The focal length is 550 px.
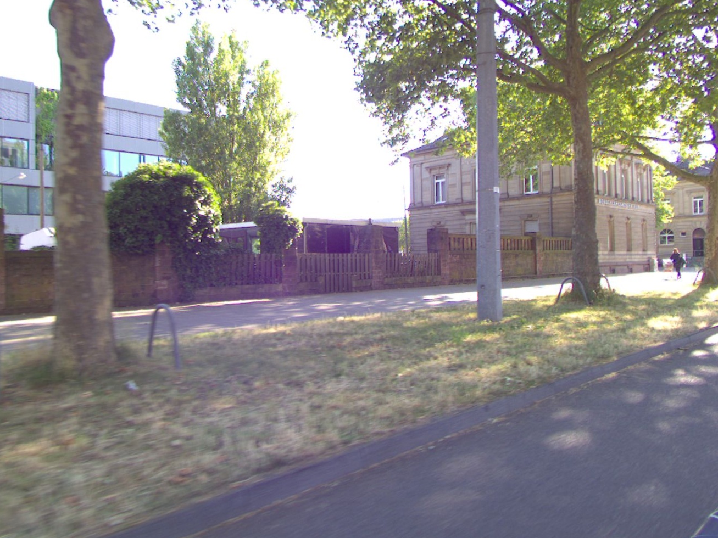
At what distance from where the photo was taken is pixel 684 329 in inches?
393

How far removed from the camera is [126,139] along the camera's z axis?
159ft

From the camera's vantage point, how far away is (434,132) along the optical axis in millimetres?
19971

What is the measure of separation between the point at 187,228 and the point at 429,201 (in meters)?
30.7

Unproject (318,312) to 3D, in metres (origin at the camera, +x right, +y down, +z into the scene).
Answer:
(-1.03, 1.03, 13.67)

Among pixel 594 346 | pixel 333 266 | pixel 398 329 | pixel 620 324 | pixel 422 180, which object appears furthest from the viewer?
pixel 422 180

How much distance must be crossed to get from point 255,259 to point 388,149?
23.9 feet

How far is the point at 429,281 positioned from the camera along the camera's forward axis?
24.8 meters

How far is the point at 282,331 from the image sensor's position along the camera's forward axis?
9673 millimetres

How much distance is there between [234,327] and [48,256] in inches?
252

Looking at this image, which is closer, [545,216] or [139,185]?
[139,185]

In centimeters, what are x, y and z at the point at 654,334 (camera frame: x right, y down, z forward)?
(469, 99, 950)

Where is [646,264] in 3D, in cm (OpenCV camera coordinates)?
(2209, -41, 4560)

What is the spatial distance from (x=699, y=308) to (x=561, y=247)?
22.0 meters

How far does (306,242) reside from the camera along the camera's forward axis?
2118 centimetres

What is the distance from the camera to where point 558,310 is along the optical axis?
1341 centimetres

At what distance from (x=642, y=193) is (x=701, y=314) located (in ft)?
124

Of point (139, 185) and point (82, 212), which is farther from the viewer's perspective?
point (139, 185)

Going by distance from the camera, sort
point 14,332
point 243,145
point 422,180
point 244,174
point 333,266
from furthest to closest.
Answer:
point 422,180 > point 243,145 > point 244,174 > point 333,266 > point 14,332

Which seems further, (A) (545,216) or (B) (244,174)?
(A) (545,216)

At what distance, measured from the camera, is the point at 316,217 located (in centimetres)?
2146

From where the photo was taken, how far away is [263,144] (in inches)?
1197

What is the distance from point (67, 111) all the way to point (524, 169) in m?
29.2
